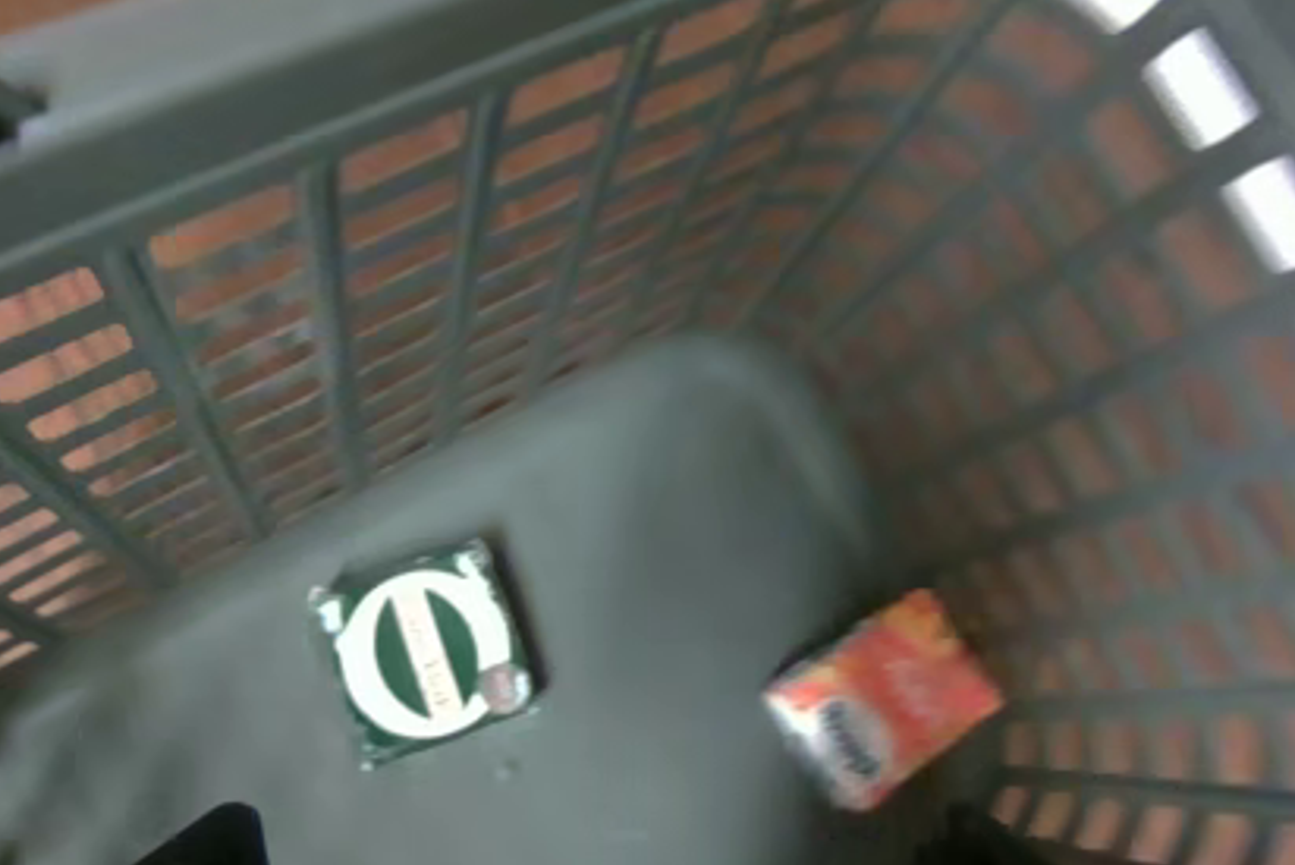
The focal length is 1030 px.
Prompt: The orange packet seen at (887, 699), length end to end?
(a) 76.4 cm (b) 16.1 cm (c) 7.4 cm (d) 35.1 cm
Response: c

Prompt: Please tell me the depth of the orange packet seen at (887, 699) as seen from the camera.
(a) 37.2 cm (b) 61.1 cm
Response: a

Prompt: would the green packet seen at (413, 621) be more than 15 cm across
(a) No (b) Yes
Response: a

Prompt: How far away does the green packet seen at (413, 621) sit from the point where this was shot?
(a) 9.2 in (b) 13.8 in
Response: b

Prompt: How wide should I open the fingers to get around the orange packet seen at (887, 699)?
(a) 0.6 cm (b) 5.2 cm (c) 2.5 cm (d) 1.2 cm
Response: b

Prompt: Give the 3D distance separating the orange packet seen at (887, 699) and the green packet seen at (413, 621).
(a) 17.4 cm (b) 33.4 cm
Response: a

